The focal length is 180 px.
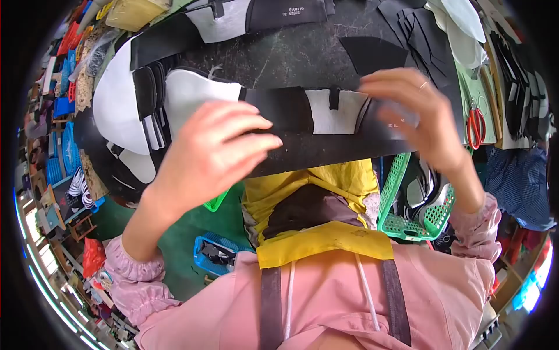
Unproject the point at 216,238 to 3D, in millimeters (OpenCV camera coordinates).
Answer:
(-537, 445, 1191)

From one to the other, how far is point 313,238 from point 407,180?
47.8 cm

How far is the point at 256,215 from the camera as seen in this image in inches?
15.99

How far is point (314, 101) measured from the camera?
0.711 feet

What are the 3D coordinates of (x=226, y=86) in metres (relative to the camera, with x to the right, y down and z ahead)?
(-0.077, -0.113, 0.191)

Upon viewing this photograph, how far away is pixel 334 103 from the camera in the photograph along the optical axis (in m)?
0.224

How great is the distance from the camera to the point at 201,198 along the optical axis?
16.2 centimetres

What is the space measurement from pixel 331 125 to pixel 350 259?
18.8 cm

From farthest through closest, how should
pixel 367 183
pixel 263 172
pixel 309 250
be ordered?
1. pixel 367 183
2. pixel 263 172
3. pixel 309 250

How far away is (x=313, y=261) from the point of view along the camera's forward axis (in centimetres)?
23.7

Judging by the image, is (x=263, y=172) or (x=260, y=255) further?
(x=263, y=172)

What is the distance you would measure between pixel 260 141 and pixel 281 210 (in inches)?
9.45

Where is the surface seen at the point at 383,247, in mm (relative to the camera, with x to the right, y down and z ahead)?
(135, 99, 215)

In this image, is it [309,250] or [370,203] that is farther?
[370,203]

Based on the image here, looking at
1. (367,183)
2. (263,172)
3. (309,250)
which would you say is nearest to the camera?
(309,250)

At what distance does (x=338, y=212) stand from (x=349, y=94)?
0.764 feet

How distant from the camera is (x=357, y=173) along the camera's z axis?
0.350m

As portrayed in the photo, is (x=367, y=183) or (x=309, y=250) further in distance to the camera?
(x=367, y=183)

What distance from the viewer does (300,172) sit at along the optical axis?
0.372m

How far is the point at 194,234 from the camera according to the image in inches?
52.27

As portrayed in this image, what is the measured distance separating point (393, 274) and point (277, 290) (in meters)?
0.146

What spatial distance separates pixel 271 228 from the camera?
1.269 ft

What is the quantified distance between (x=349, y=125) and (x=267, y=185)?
20.6cm
